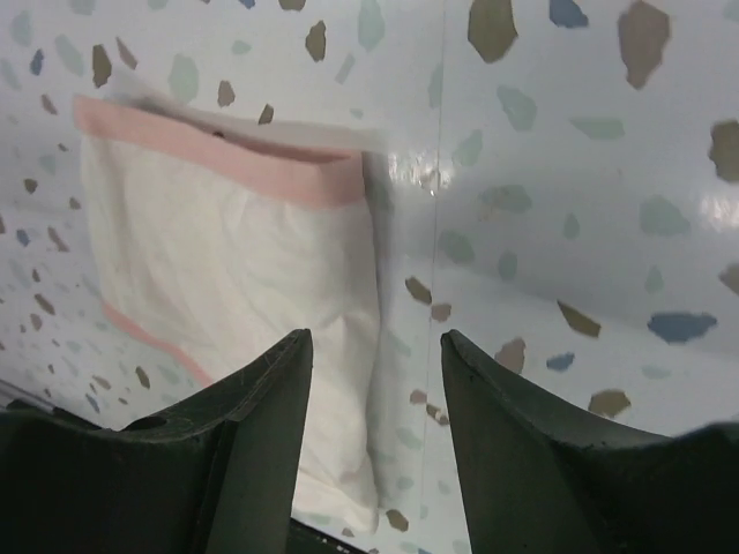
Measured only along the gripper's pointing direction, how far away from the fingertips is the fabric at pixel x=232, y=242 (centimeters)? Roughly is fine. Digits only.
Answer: 5
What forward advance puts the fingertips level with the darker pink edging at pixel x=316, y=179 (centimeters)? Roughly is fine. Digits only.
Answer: 5
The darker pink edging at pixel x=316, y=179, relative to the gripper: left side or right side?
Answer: left
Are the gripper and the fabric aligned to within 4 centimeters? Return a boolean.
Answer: false
